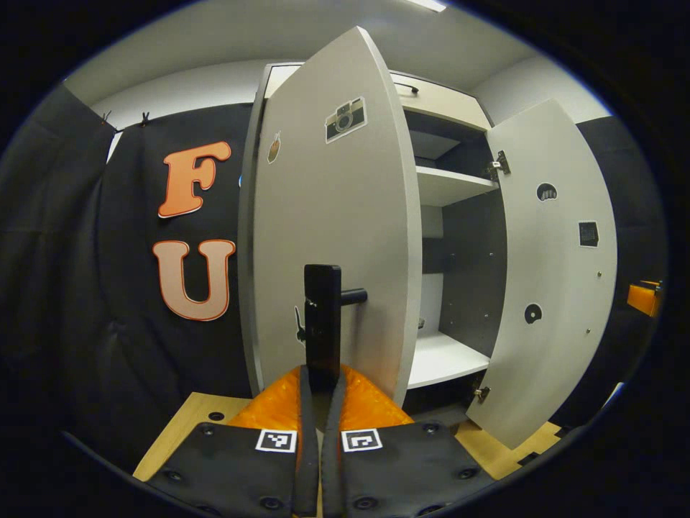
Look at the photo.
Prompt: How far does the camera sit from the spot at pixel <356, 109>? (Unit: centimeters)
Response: 14.3 centimeters

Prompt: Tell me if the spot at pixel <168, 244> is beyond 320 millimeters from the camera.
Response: yes

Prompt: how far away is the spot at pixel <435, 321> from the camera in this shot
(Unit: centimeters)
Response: 65.2 centimeters

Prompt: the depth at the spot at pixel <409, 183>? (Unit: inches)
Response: 4.7 inches

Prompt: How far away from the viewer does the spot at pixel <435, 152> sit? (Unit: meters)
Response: 0.589 meters

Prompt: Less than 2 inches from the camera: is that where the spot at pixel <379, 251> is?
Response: no

